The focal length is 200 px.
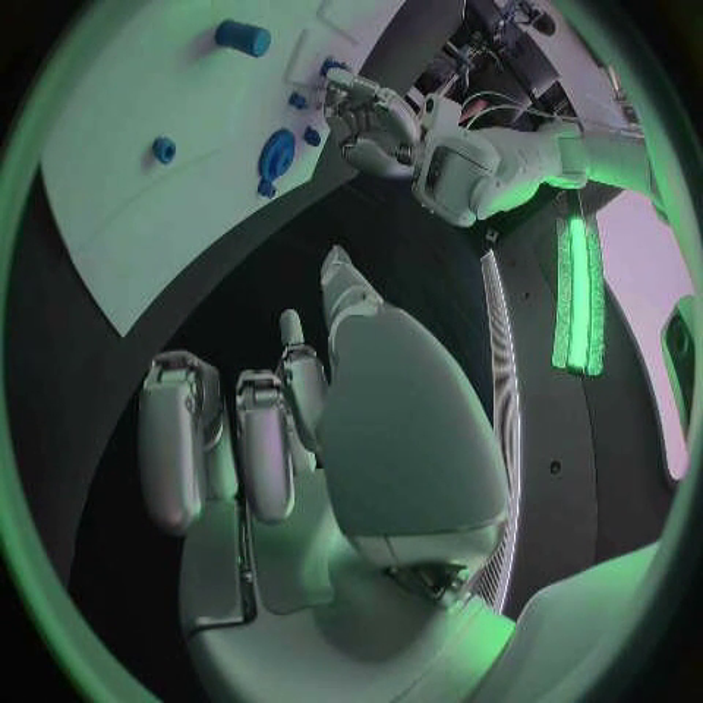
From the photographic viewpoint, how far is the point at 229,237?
0.258 meters

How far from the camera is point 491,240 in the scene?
2054mm

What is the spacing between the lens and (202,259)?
0.744 feet

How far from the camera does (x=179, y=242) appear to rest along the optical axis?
0.510ft

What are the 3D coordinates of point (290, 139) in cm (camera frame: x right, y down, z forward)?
(-7.1, -21.8, 19.4)

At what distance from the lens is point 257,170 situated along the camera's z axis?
0.658 ft

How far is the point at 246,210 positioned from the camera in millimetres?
241

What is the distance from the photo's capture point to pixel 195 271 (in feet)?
0.734

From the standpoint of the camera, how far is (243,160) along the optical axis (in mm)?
167

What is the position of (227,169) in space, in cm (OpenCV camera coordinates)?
(-12.7, -15.7, 15.5)

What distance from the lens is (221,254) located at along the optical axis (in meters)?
0.266

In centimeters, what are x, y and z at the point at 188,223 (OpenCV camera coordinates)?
(-16.6, -10.8, 15.2)
